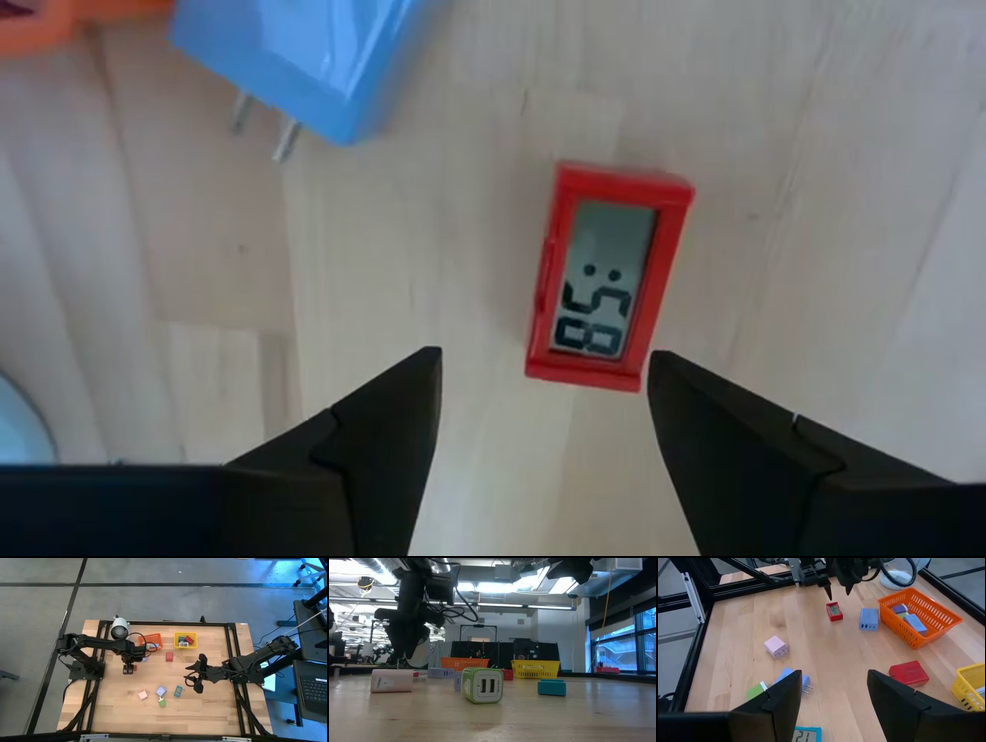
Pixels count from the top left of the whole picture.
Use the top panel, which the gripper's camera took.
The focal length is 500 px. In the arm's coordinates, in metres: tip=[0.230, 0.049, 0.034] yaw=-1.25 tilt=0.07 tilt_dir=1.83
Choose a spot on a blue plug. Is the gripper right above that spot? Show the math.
Blue plug: pixel (301, 62)
Where the gripper would land: (541, 308)
Error right in the image ≈ -0.054 m
Error up in the image ≈ 0.064 m
Image right, in the arm's axes = (cos(yaw), sin(yaw)) = (cos(-1.25), sin(-1.25)) = (0.315, -0.949)
Image up, in the arm's axes = (-sin(yaw), cos(yaw)) = (0.949, 0.315)
Move = error right * image right + error up * image up = -0.054 * (0.315, -0.949) + 0.064 * (0.949, 0.315) = (0.044, 0.071) m
Goal = tip + move = (0.230, 0.049) + (0.044, 0.071) = (0.274, 0.120) m
Distance to move = sqrt(0.044^2 + 0.071^2) = 0.084 m
Lined up (within 0.02 m)? 0.084 >= 0.02, so no
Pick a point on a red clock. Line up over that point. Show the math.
Red clock: pixel (606, 276)
Where the gripper would land: (541, 308)
Error right in the image ≈ 0.017 m
Error up in the image ≈ 0.010 m
Image right, in the arm's axes = (cos(yaw), sin(yaw)) = (cos(-1.25), sin(-1.25)) = (0.315, -0.949)
Image up, in the arm's axes = (-sin(yaw), cos(yaw)) = (0.949, 0.315)
Move = error right * image right + error up * image up = 0.017 * (0.315, -0.949) + 0.010 * (0.949, 0.315) = (0.015, -0.013) m
Goal = tip + move = (0.230, 0.049) + (0.015, -0.013) = (0.245, 0.036) m
Distance to move = sqrt(0.015^2 + (-0.013)^2) = 0.01985 m
Lined up before the move (within 0.02 m)? 0.01985 < 0.02, so yes
